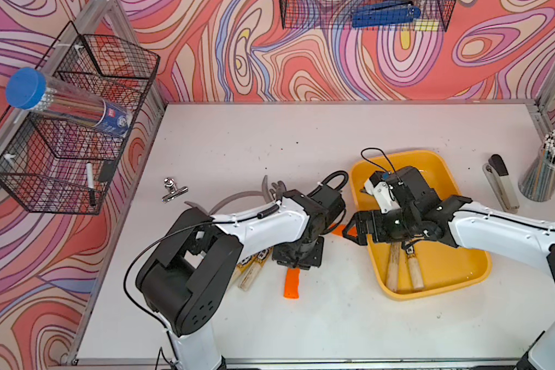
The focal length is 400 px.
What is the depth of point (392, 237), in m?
0.790
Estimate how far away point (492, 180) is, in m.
1.041
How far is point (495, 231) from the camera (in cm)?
57.1
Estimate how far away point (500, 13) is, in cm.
104.2
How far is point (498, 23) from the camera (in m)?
1.073
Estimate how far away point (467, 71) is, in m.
1.194
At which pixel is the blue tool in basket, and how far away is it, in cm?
(405, 10), 88.1 cm
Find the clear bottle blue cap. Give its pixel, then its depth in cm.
(28, 89), 63.4 cm
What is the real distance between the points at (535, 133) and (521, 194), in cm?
23.5
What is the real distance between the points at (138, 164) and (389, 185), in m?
0.773
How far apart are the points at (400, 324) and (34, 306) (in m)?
0.704
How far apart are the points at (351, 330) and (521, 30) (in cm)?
88.2
